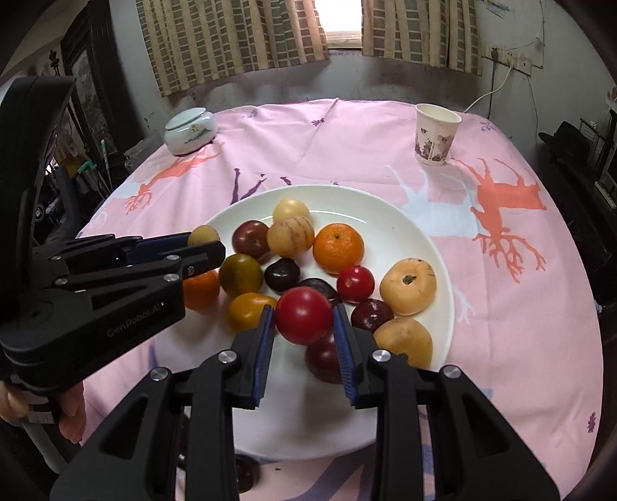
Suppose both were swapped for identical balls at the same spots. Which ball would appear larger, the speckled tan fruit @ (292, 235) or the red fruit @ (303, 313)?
The red fruit

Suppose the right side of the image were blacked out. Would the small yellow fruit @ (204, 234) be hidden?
No

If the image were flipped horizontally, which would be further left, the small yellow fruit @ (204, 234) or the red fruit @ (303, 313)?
The red fruit

